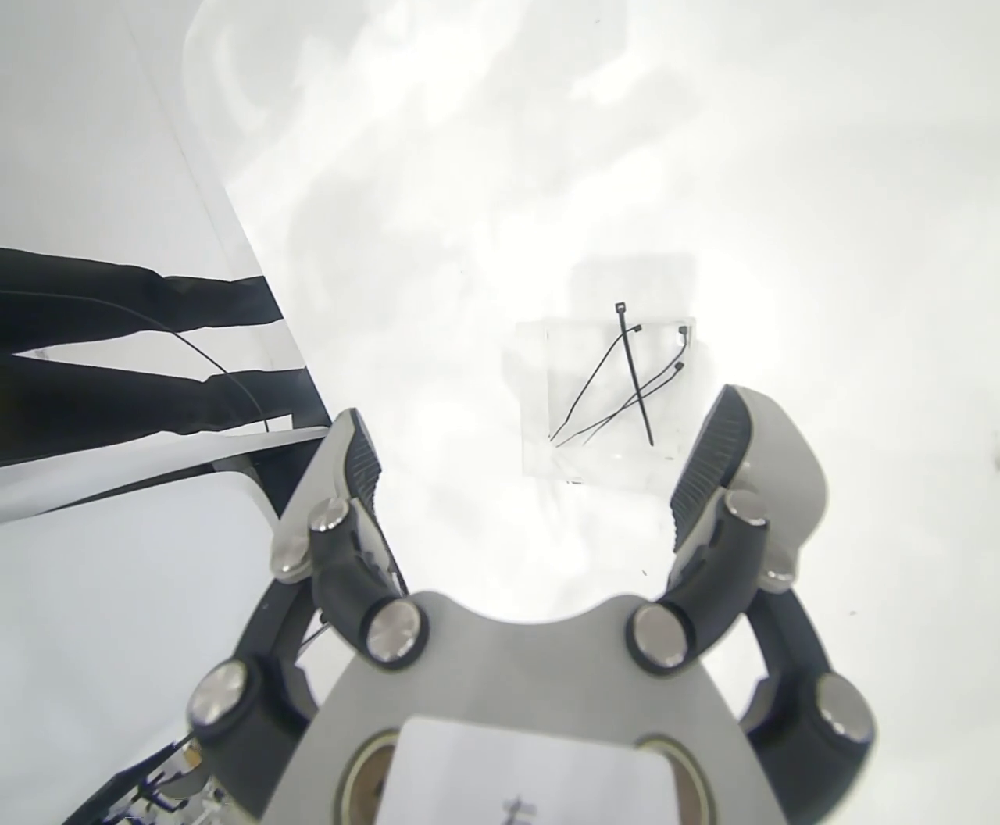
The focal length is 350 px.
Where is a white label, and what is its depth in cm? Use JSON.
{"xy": [453, 772], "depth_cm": 4.2}
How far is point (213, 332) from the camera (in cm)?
144.8
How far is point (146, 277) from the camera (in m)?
0.826
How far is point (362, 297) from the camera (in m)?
0.285
